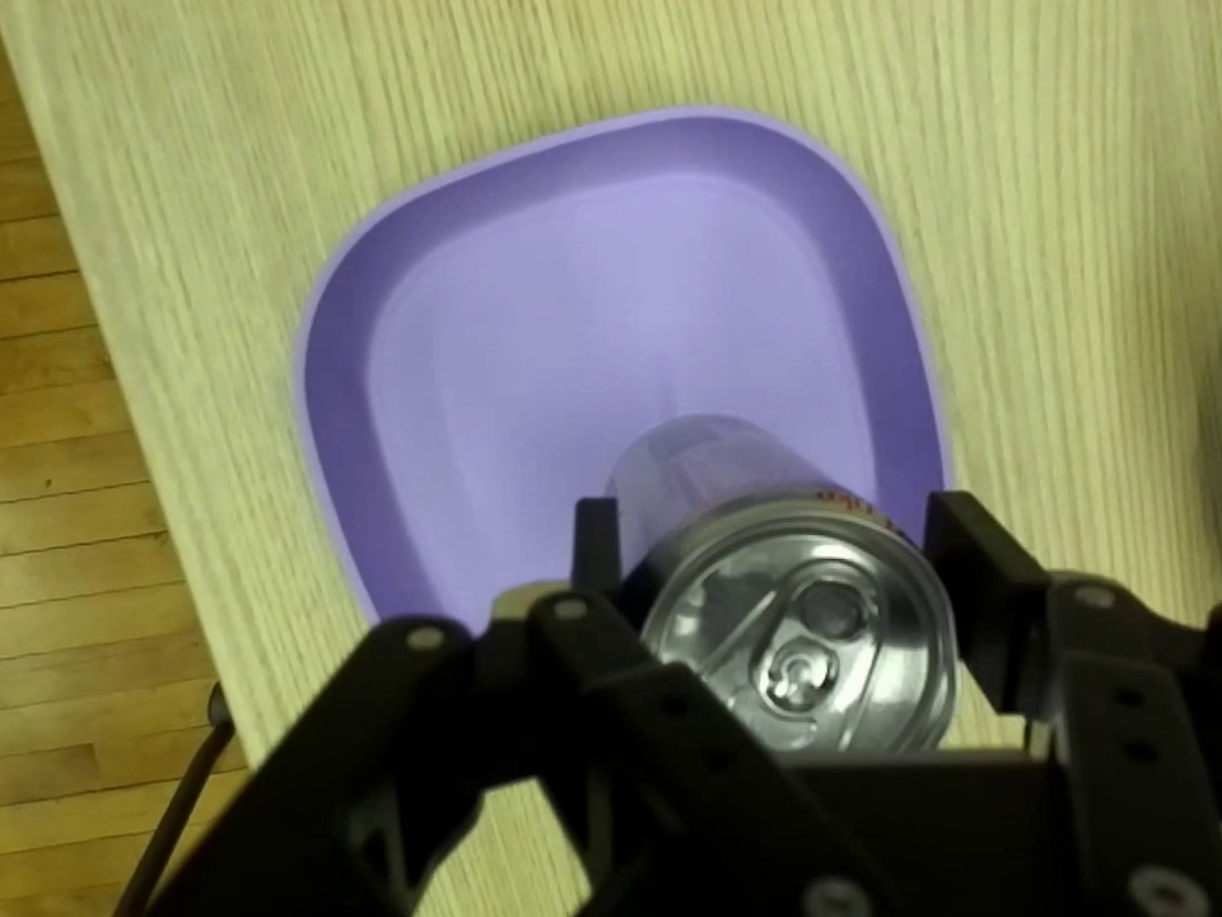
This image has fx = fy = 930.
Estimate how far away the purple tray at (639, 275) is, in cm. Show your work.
Real size ≈ 18.4 cm
Edges: (303, 428), (910, 293)
Size in pixels = √((910 − 303)² + (428 − 293)²) = 622 px
Depth = focal length × real size / size in pixels = 930 × 18.4 / 622 = 27.5 cm
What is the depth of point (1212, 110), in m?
0.30
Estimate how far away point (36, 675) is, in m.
1.10
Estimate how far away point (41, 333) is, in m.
1.03
